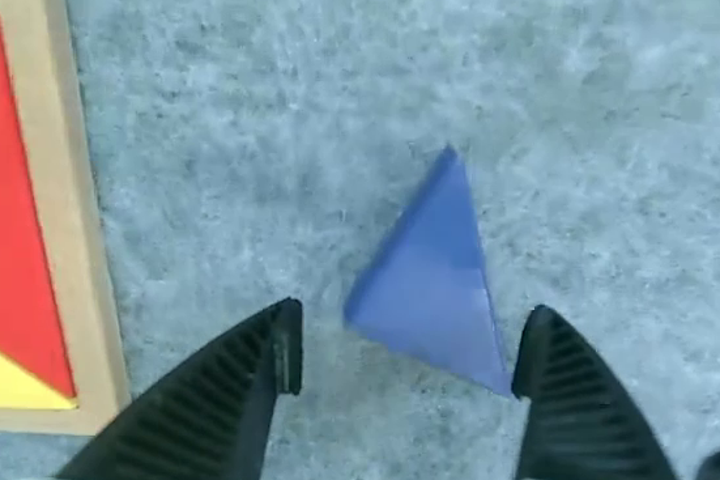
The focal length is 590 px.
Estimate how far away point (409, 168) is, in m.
0.132
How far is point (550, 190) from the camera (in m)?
0.133
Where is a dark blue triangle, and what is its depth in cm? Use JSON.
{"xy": [430, 276], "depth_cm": 13.1}
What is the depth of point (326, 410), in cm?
16.2
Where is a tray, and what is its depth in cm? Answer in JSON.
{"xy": [68, 192], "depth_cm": 12.8}
